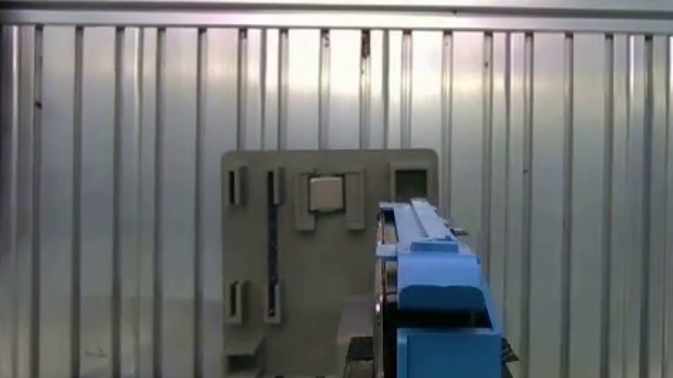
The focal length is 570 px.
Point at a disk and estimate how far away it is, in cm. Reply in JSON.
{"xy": [436, 346], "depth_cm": 11.2}
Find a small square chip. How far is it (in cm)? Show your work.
Pixel: (325, 192)
Opposite edges: (326, 176), (326, 212)
Apparent size = 212 − 176 = 36 px
Physical size ≈ 3.3 cm
Distance from the camera = focal length × physical size / apparent size = 570 × 3.3 / 36 = 52.2 cm
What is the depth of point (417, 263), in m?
0.12
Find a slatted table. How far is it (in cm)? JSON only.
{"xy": [618, 225], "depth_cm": 55.3}
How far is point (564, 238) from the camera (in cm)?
55.3
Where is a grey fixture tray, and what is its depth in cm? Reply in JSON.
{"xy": [258, 282], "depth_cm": 54.0}
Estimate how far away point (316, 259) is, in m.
0.54
